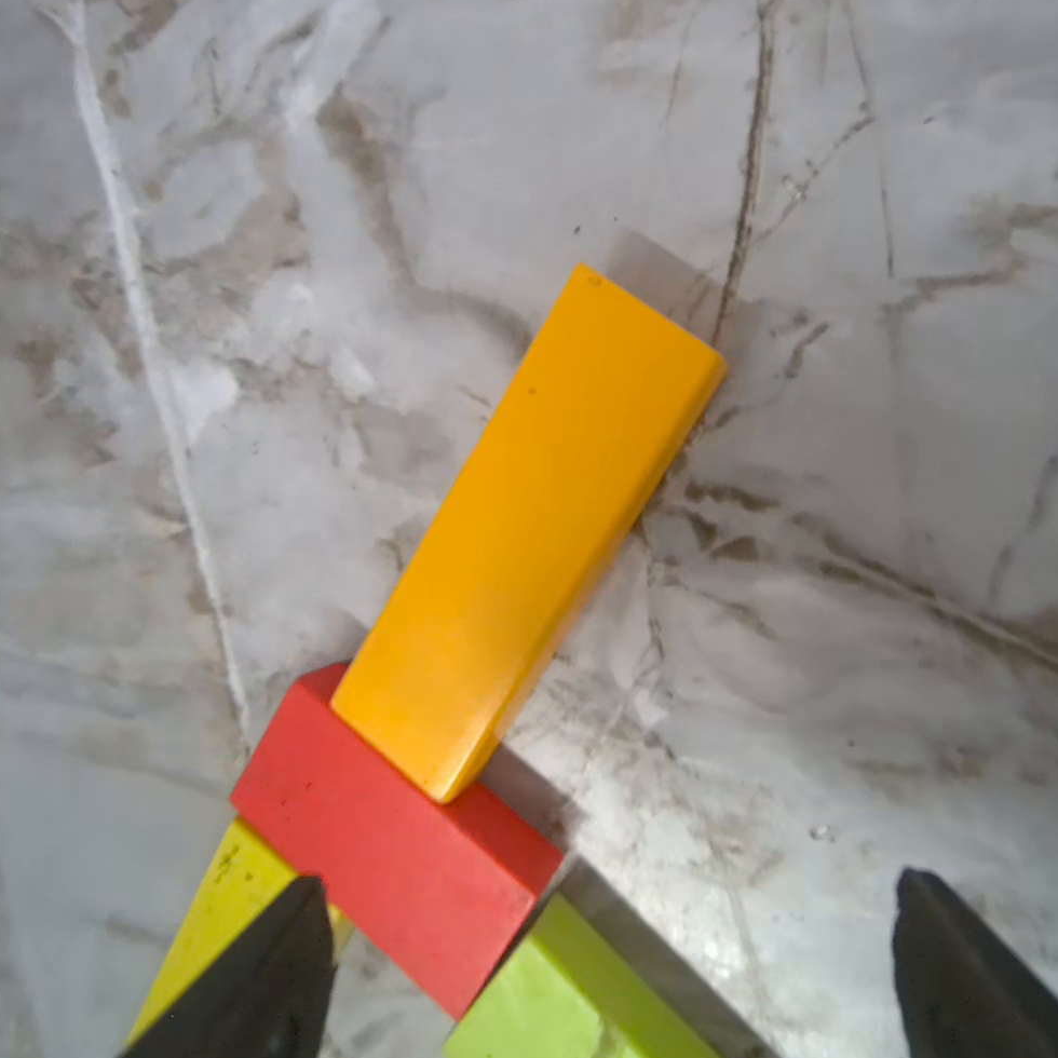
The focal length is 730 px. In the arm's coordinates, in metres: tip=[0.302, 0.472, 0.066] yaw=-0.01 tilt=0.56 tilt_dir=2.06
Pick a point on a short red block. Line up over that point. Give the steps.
Short red block: pixel (441, 875)
Spot straight below the gripper: (685, 797)
Gap right in the image ≈ -0.042 m
Gap up in the image ≈ -0.012 m
Image right, in the arm's axes = (cos(yaw), sin(yaw)) = (cos(-0.01), sin(-0.01)) = (1.000, -0.010)
Image up, in the arm's axes = (-sin(yaw), cos(yaw)) = (0.010, 1.000)
Move = gap right × image right + gap up × image up = -0.042 × (1.000, -0.010) + (-0.012) × (0.010, 1.000) = (-0.042, -0.012) m
Goal = tip + move = (0.302, 0.472) + (-0.042, -0.012) = (0.260, 0.460) m
Length of the move = √((-0.042)² + (-0.012)²) = 0.044 m
Already lined up (within 0.02 m)? 0.044 ≥ 0.02, so no
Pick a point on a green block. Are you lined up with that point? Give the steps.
Green block: pixel (570, 1046)
Spot straight below the gripper: (685, 797)
Gap right in the image ≈ -0.017 m
Gap up in the image ≈ -0.037 m
Image right, in the arm's axes = (cos(yaw), sin(yaw)) = (cos(-0.01), sin(-0.01)) = (1.000, -0.010)
Image up, in the arm's axes = (-sin(yaw), cos(yaw)) = (0.010, 1.000)
Move = gap right × image right + gap up × image up = -0.017 × (1.000, -0.010) + (-0.037) × (0.010, 1.000) = (-0.017, -0.037) m
Goal = tip + move = (0.302, 0.472) + (-0.017, -0.037) = (0.285, 0.435) m
Length of the move = √((-0.017)² + (-0.037)²) = 0.041 m
Lined up (within 0.02 m)? 0.041 ≥ 0.02, so no
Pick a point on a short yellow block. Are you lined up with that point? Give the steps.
Short yellow block: pixel (246, 879)
Spot straight below the gripper: (685, 797)
Gap right in the image ≈ -0.085 m
Gap up in the image ≈ -0.019 m
Image right, in the arm's axes = (cos(yaw), sin(yaw)) = (cos(-0.01), sin(-0.01)) = (1.000, -0.010)
Image up, in the arm's axes = (-sin(yaw), cos(yaw)) = (0.010, 1.000)
Move = gap right × image right + gap up × image up = -0.085 × (1.000, -0.010) + (-0.019) × (0.010, 1.000) = (-0.085, -0.018) m
Goal = tip + move = (0.302, 0.472) + (-0.085, -0.018) = (0.217, 0.454) m
Length of the move = √((-0.085)² + (-0.018)²) = 0.087 m
Lined up (within 0.02 m)? 0.087 ≥ 0.02, so no
